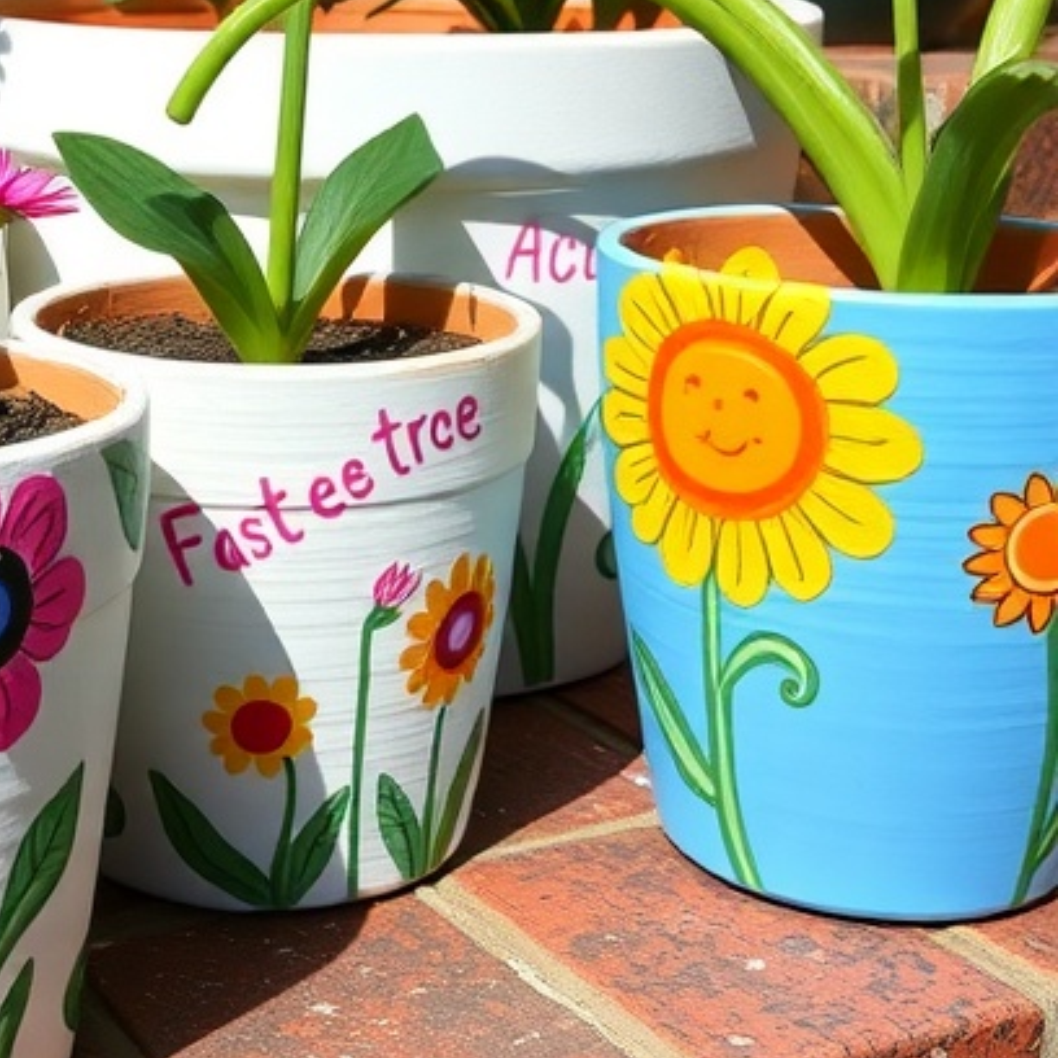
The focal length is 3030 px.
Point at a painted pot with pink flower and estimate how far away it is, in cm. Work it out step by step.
Position in the image: (312, 589)
Edge pixels: (270, 908), (359, 276)
Size in pixels = √((359 - 270)² + (908 - 276)²) = 638 px
Physical size ≈ 15.4 cm
Distance from the camera = focal length × physical size / size in pixels = 3030 × 15.4 / 638 = 73.1 cm
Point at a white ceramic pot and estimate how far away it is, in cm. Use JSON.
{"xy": [468, 224], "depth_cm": 83.0}
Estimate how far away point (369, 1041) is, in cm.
68.1
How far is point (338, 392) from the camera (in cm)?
71.5
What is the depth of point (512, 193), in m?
0.83
